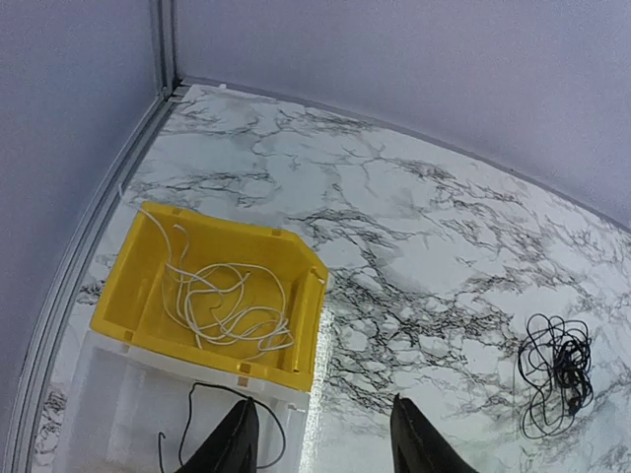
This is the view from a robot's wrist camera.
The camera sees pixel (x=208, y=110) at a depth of 44 centimetres.
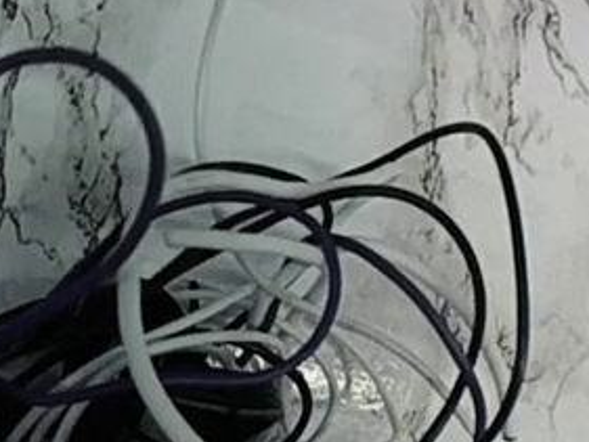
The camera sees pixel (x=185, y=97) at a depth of 15 centimetres.
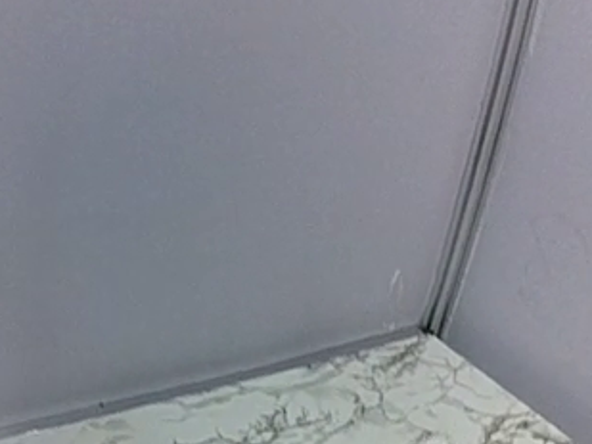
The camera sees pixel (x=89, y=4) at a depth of 53 centimetres.
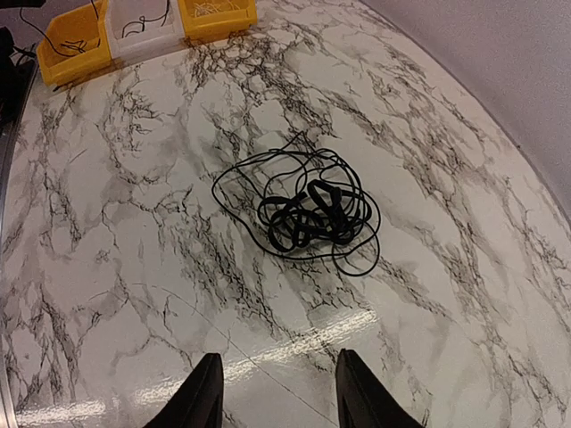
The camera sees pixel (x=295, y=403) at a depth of 21 centimetres.
